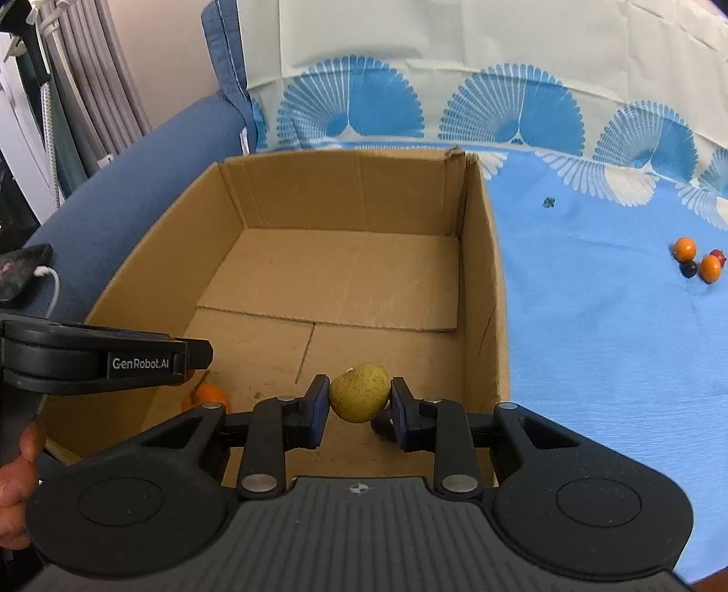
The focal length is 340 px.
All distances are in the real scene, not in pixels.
Q1. How much distance lies between point (122, 216) and point (415, 63), point to point? Answer in a sentence.
A1. As the crow flies, point (122, 216) to point (415, 63) is 0.500 metres.

Q2. Estimate the true distance between point (331, 577) and point (187, 213). Answer in a sentence.
A2. The estimated distance from point (187, 213) to point (331, 577) is 0.354 metres.

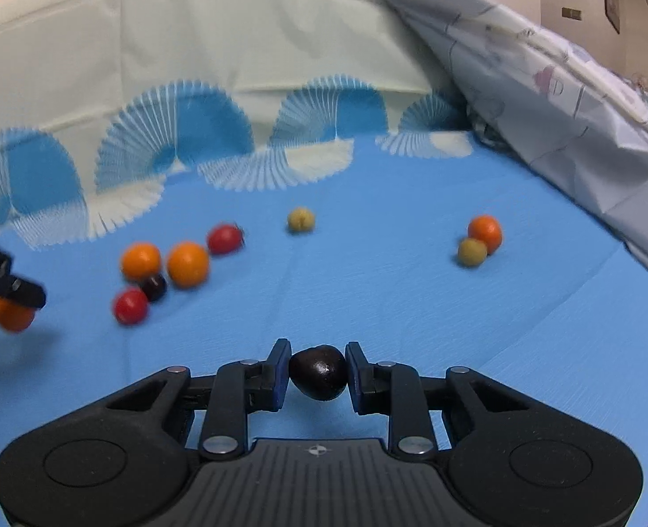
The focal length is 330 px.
Q3. How much distance lies between point (251, 264) and point (460, 43), point to point? Answer in a sentence.
A3. As the crow flies, point (251, 264) to point (460, 43) is 0.627 metres.

Q4. Estimate the true distance between point (547, 278) and point (266, 299). Answer in a sentence.
A4. The estimated distance from point (266, 299) to point (547, 278) is 0.269 metres.

